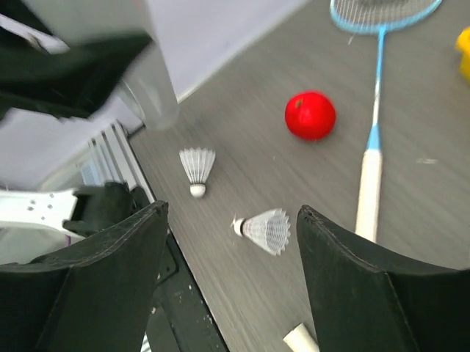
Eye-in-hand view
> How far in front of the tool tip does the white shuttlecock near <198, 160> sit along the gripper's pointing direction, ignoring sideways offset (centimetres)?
Approximately 25.0 centimetres.
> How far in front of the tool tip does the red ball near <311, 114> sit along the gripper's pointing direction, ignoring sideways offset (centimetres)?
Approximately 25.8 centimetres.
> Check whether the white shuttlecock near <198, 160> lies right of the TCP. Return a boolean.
False
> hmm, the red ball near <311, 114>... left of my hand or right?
Hmm, right.
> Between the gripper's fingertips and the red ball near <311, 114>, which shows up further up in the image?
In the image, the red ball near <311, 114> appears further up.
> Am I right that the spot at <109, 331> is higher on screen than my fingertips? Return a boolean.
False.
